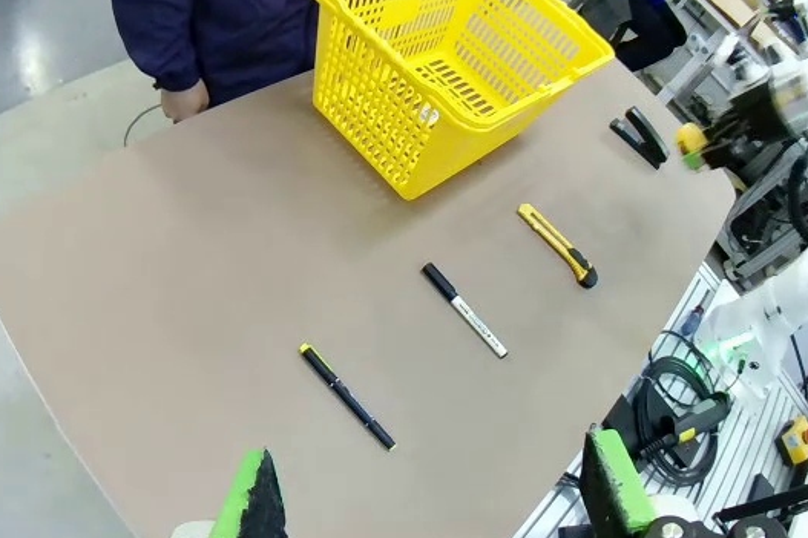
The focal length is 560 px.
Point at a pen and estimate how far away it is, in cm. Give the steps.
Pixel: (347, 397)
Edges: (301, 345), (391, 448)
Apparent size = √((391 - 301)² + (448 - 345)²) = 137 px
True size ≈ 13.3 cm
Distance = focal length · true size / apparent size = 560 · 13.3 / 137 = 54.4 cm
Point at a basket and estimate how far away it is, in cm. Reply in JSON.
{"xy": [457, 48], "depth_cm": 81.7}
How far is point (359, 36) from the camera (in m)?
0.52
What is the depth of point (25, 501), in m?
1.05
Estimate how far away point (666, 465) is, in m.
0.79
